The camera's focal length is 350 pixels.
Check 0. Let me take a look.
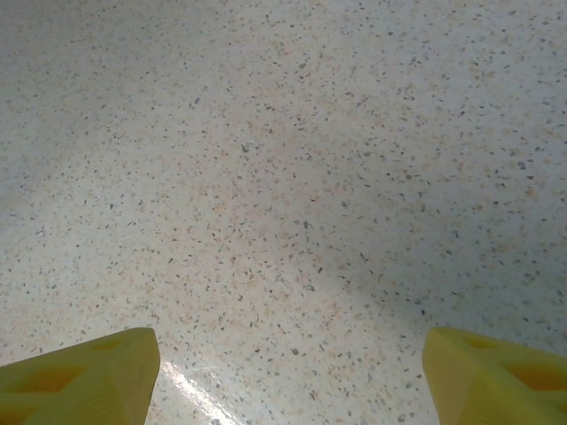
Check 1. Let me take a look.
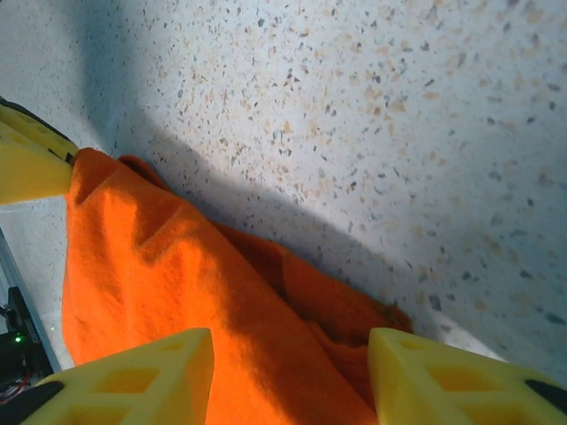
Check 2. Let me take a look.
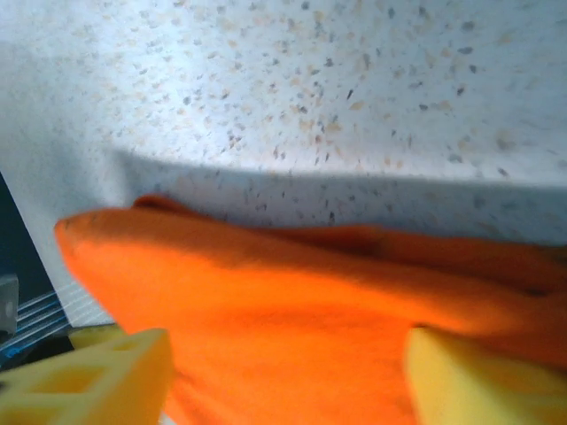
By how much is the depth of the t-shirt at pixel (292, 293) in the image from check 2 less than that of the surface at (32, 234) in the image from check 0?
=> 6.7 in
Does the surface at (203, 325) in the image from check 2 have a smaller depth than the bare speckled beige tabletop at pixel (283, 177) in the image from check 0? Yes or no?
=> yes
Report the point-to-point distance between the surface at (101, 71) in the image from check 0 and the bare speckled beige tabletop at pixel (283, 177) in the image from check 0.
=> 8.4 in
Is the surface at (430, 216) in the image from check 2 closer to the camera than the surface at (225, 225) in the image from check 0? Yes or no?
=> yes
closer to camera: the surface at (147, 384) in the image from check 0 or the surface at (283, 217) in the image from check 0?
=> the surface at (147, 384) in the image from check 0
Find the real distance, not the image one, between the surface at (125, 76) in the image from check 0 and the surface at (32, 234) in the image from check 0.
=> 6.1 in
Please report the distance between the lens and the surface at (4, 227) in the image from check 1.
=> 21.2 in
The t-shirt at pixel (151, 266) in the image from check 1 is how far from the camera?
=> 5.7 in
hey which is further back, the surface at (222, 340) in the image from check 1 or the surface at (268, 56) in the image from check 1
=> the surface at (268, 56) in the image from check 1
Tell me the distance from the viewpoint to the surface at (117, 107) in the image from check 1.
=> 9.0 in
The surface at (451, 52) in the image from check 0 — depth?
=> 8.5 in
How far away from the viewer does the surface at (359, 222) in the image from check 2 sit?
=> 4.1 in
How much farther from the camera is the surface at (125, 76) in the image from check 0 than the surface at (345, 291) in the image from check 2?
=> 8.0 in
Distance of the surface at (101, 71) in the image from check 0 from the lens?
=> 12.3 in
